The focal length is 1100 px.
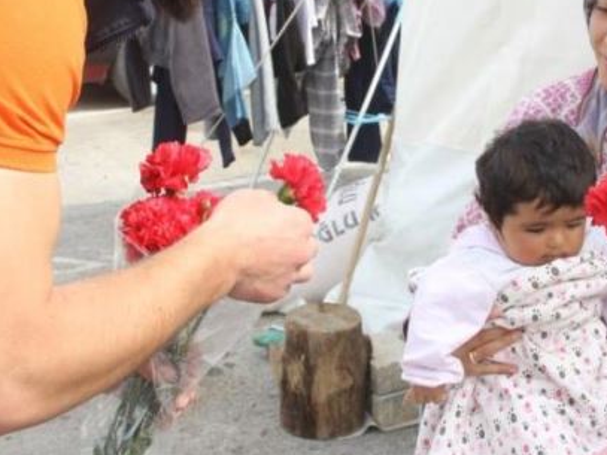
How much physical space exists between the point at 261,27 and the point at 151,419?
392 centimetres

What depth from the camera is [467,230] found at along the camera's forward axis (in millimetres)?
2286

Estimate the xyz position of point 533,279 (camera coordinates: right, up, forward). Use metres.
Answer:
(0.43, -0.10, 2.07)

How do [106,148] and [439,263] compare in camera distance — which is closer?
[439,263]

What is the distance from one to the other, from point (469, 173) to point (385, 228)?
444 mm

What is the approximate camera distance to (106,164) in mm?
7542

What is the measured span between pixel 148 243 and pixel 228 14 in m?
4.07

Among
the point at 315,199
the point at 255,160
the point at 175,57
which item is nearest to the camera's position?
the point at 315,199

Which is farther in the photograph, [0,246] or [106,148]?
[106,148]

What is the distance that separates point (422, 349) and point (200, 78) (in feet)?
9.36

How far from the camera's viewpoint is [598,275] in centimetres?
211

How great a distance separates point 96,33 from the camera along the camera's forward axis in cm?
129

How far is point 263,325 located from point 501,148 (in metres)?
2.57

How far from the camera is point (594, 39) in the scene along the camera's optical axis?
2.34m

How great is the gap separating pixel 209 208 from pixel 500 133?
967mm

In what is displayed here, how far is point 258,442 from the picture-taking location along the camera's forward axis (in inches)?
144

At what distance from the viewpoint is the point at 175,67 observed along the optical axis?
465 centimetres

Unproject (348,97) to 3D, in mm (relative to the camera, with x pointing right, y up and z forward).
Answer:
(238, 690, 5844)

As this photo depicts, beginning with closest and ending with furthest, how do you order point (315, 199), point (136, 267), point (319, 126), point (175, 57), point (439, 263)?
1. point (136, 267)
2. point (315, 199)
3. point (439, 263)
4. point (175, 57)
5. point (319, 126)

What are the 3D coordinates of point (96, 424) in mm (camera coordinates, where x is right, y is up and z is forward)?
(-300, -285, 1652)

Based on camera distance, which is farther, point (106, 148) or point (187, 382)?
point (106, 148)

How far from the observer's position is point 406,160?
13.8ft

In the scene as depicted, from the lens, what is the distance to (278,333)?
4355 millimetres
